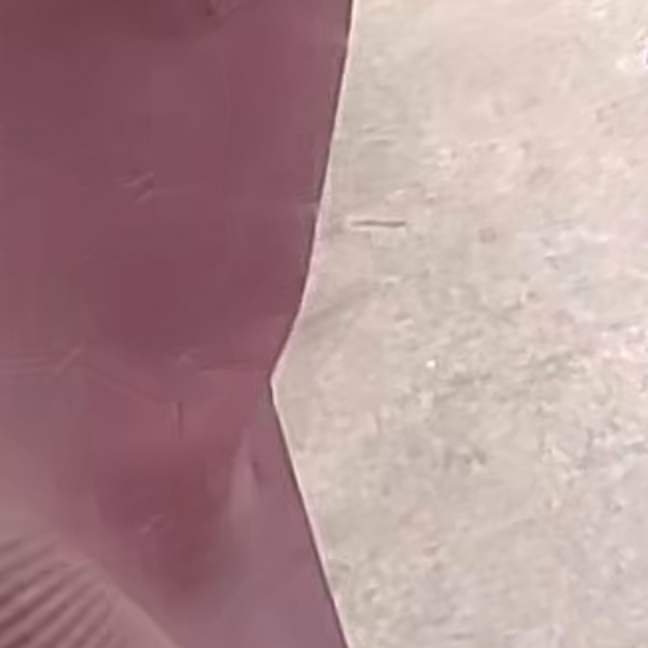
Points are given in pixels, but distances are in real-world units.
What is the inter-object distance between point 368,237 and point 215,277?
436 mm

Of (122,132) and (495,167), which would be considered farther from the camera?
(495,167)

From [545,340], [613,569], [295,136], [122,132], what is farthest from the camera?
[545,340]

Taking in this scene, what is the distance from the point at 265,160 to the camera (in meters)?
0.39

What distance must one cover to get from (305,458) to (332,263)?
122 mm

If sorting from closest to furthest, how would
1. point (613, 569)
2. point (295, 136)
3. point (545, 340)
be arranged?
point (295, 136)
point (613, 569)
point (545, 340)

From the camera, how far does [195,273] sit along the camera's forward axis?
14.51 inches

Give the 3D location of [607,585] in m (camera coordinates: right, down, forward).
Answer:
(0.140, 0.129, 0.691)

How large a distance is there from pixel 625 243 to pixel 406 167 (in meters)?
0.14

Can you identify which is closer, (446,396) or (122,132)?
(122,132)

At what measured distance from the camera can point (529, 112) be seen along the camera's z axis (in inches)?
33.20

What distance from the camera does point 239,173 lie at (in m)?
0.38

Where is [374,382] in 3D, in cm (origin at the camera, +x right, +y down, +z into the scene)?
(2.8, 3.2, 75.7)

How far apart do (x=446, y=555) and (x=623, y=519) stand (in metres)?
0.09

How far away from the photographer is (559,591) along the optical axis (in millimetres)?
689

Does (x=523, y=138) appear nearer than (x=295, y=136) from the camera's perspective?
No

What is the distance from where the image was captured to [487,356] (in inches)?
30.11

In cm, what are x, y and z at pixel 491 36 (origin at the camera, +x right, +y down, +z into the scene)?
(10.7, -18.3, 87.8)

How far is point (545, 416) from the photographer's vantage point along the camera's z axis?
29.31 inches

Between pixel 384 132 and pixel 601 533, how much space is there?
0.935ft

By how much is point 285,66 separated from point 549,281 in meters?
0.44

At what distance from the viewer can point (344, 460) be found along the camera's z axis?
2.421 ft

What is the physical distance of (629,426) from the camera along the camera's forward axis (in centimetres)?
73.6
